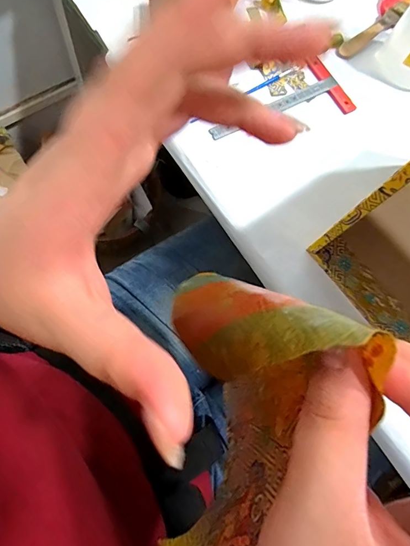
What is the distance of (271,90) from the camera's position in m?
0.43

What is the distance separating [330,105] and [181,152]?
189mm

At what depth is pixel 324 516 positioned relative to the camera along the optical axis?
0.406ft

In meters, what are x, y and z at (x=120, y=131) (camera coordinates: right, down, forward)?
(-0.025, -0.042, 0.105)

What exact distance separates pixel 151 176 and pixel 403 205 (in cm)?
61.4

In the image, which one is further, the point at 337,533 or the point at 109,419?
the point at 109,419

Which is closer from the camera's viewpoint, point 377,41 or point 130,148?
point 130,148

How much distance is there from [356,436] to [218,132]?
35.5cm

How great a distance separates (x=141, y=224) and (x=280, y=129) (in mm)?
721

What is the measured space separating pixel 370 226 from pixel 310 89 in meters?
0.18

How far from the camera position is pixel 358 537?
0.391 feet

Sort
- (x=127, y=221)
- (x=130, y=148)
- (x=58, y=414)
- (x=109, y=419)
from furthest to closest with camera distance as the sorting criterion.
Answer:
(x=127, y=221)
(x=109, y=419)
(x=58, y=414)
(x=130, y=148)

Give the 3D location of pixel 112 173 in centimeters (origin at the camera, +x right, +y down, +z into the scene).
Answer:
(-2.9, -3.1, 11.2)

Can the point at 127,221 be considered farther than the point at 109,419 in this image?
Yes

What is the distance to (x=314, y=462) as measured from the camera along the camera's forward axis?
0.417 ft

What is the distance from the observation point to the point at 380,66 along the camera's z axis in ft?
1.51

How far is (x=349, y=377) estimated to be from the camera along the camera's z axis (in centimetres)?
12.6

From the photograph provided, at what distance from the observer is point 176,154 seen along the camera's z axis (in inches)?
15.31

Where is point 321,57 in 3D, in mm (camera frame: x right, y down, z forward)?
(139, -262, 439)

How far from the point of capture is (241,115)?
0.14 m

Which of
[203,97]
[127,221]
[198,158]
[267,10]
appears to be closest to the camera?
[203,97]

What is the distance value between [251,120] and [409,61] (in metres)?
0.38

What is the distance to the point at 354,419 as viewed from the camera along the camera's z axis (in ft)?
0.41
